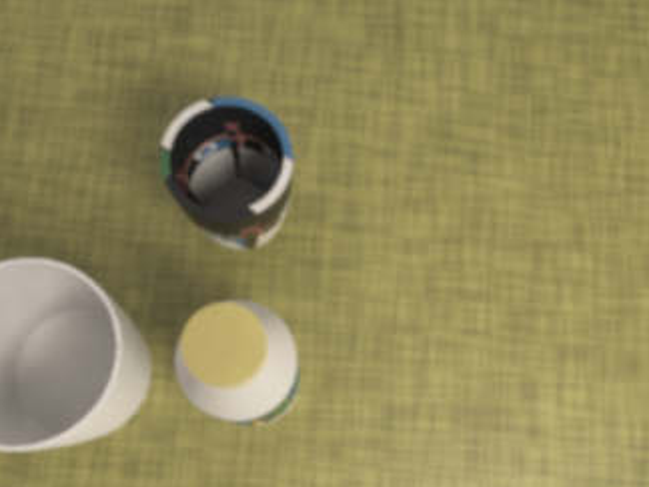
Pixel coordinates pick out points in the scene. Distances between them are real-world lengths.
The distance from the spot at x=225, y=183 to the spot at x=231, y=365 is 7.1 inches.
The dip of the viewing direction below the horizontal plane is 73 deg.
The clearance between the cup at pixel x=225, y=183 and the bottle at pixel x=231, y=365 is 1.6 inches.
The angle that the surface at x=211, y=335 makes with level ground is 0 deg.
